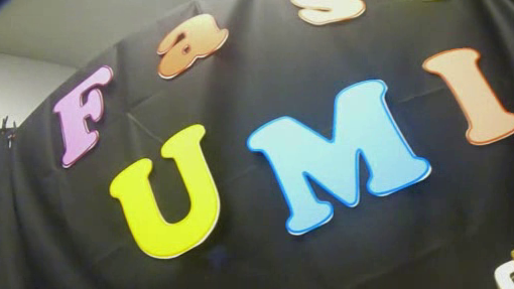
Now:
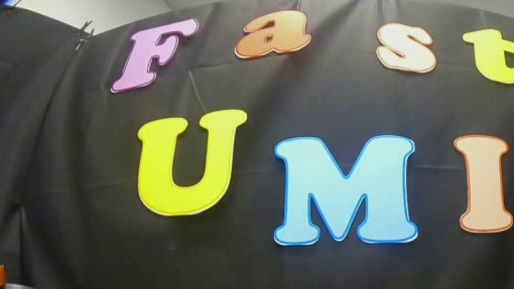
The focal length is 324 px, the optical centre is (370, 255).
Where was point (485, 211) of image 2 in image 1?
[487, 120]
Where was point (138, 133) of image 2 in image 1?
[111, 192]
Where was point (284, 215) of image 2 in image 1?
[289, 205]
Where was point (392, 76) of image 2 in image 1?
[328, 30]
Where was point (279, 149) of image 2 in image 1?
[252, 143]
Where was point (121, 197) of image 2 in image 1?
[127, 260]
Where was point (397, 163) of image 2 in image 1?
[376, 107]
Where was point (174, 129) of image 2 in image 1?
[142, 172]
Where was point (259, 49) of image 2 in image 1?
[183, 63]
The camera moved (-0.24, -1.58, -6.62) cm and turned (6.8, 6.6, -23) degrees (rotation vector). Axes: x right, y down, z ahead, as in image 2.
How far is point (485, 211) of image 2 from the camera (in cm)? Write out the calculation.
Same point in image 1: (487, 120)
Lens distortion: too large to triangulate
Depth by eye ≈ 87.2 cm
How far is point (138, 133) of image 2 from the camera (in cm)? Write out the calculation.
Same point in image 1: (111, 192)
Lens distortion: too large to triangulate
Depth by eye ≈ 72.6 cm
